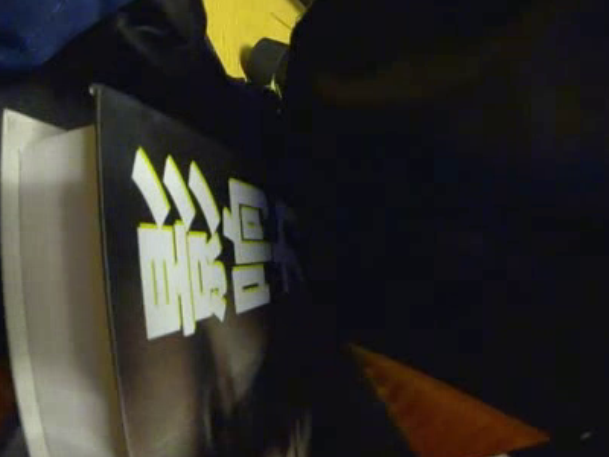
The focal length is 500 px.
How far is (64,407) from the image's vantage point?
7.2 centimetres

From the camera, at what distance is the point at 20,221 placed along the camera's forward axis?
0.073m

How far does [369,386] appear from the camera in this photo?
12.0 centimetres

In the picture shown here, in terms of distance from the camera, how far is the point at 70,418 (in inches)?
2.82

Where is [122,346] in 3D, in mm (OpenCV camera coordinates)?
(-28, 23, 73)

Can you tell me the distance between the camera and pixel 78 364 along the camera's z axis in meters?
0.072

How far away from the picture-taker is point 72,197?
0.072 m

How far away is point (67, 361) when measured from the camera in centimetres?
7.2

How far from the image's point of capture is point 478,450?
8.3cm

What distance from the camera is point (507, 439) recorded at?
8.6 centimetres
